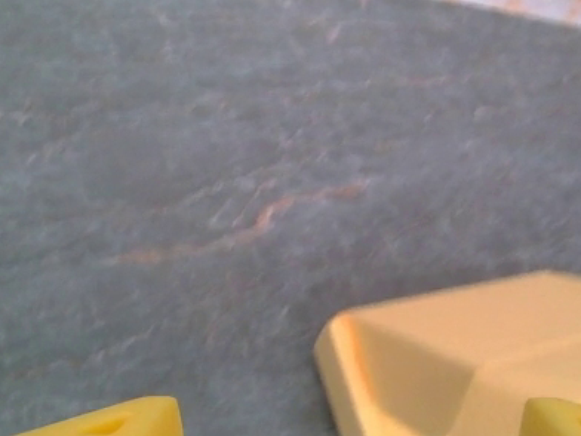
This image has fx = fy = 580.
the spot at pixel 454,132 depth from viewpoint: 45.2 centimetres
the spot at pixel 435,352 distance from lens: 21.8 centimetres
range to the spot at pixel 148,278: 33.3 centimetres
